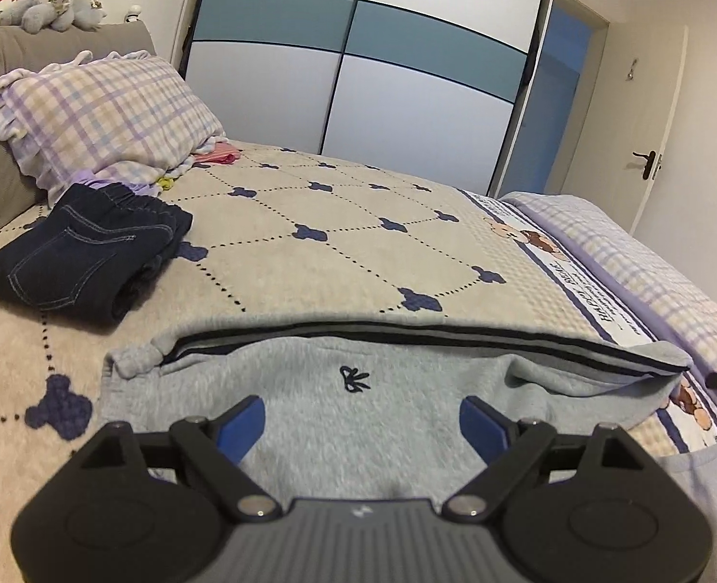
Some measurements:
How much distance separates the camera from the grey sweatshirt at (364,409)?

It's 26.0 cm away.

camera to the point at (607,301) distance pls

Close to 64.4 cm.

Is the gap between the camera and the bed at (345,236) smaller than 100 cm?

yes

How far off is the point at (592,59) from whoever took this picture?

I'd estimate 185.3 cm.

What's the distance between the bed at (345,236) and the point at (475,173)?

Looks like 134.2 cm.

